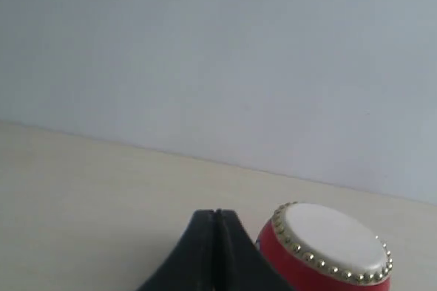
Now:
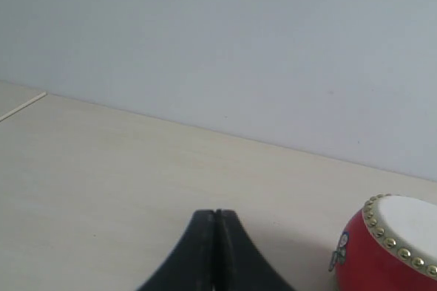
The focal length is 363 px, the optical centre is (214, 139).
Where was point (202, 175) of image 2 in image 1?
[120, 194]
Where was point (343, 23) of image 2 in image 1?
[253, 44]
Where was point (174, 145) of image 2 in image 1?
[90, 164]
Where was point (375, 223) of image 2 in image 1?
[283, 230]
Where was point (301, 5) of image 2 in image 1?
[214, 26]
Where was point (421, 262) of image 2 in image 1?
[322, 264]
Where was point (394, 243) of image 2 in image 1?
[299, 248]
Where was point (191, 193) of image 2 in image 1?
[108, 214]
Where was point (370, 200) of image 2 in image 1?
[279, 208]
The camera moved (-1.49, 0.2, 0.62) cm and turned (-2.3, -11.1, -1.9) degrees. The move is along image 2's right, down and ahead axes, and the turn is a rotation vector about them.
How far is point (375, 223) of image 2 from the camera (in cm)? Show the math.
In image 1: (283, 230)
Lens distortion: small
With the camera's turn undone = (283, 230) rotated by (2.3, 11.1, 1.9) degrees = (356, 223)
Parallax in x = 356 - 375 = -19 px
Pixels from centre = 356 - 214 = 142 px
Depth = (focal length * move right - pixels from centre * move ahead) / parallax = (363 * (-1.49) - 142 * 0.62) / (-19) = (-540.87 - 88.04) / (-19) = -628.91 / (-19) = 33.1 cm
